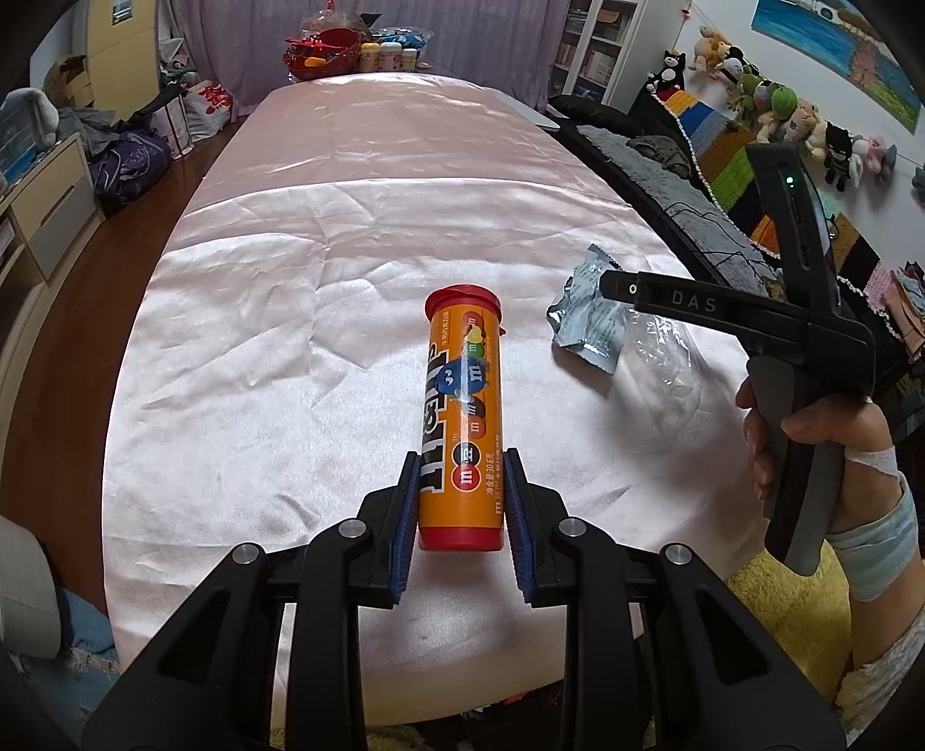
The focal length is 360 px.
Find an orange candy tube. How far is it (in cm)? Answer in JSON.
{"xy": [461, 427], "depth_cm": 10.9}
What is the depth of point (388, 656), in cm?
11.5
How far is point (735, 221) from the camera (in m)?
1.052
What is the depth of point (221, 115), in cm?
128.0
